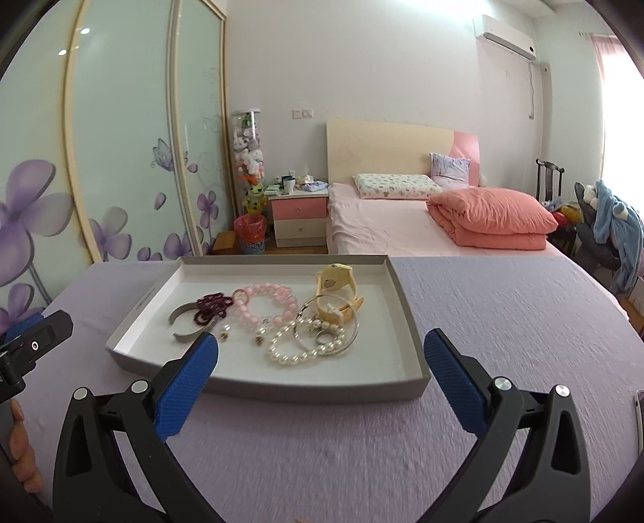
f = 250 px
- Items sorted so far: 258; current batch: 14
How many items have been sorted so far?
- 258 items
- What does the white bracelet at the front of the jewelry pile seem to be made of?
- It seems to be made of pearl-like beads.
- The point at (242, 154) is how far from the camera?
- About 1833 mm from the camera.
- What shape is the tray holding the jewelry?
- Rectangular with a raised rim
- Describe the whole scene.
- A shallow tray of bracelets and hair accessories sits on a surface covered with lavender cloth, with black gripper jaws with blue pads in front of it. Behind it is a bedroom with a pink bed, a nightstand, a chair piled with things and an air conditioner on the wall. Tall panels with purple flowers stand on the left.
